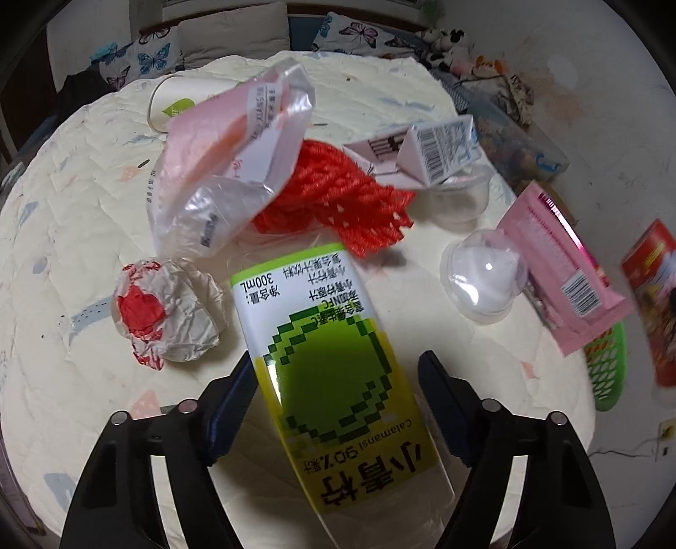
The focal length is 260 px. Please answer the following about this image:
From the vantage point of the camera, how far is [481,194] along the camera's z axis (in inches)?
6.22

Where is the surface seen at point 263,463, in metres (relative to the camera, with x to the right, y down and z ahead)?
(-0.036, 0.086, 0.103)

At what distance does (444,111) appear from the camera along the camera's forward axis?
304 mm

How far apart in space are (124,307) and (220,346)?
55 millimetres

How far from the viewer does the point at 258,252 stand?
0.152m

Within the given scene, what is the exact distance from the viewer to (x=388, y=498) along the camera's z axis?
69mm

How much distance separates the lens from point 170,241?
3.94 inches

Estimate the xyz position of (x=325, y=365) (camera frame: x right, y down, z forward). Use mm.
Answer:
(-4, 27, 87)

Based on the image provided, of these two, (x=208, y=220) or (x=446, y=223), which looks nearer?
(x=208, y=220)

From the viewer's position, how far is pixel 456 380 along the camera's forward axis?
8.7cm

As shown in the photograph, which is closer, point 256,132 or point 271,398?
point 271,398

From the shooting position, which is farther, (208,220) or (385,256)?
(385,256)

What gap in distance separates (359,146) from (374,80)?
0.979 ft

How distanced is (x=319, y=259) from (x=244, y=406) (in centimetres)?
6.5

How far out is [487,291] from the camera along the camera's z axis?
0.543 ft

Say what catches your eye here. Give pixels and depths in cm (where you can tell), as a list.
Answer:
- quilted table (64,237)
- crumpled wrapper (165,313): 8.8 cm
- clear-and-pink bag (228,169)
- green-and-yellow juice bottle (321,346): 9.0 cm
- clear plastic cup (482,279)
- red cup (651,296)

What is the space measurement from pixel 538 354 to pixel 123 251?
0.319m

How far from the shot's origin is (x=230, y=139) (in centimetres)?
10.2
